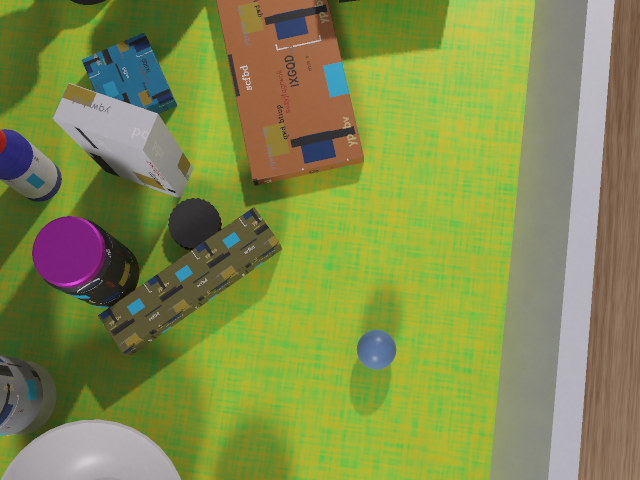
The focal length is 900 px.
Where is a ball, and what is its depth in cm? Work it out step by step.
Location: (376, 349)
Edge pixels: (376, 330), (376, 369)
Apparent span = 369 - 330 = 39 px
Real span: about 3.8 cm
Depth = focal length * real span / apparent span = 900 * 3.8 / 39 = 87.7 cm
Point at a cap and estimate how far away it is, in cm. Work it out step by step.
Location: (193, 222)
Edge pixels: (171, 236), (213, 207)
Apparent span = sqrt((213 - 171)^2 + (236 - 207)^2) = 51 px
Real span: about 5.3 cm
Depth = focal length * real span / apparent span = 900 * 5.3 / 51 = 93.5 cm
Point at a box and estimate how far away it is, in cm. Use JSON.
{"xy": [124, 139], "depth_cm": 79.5}
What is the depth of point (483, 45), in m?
0.982
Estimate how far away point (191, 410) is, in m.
0.915
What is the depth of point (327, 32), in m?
0.971
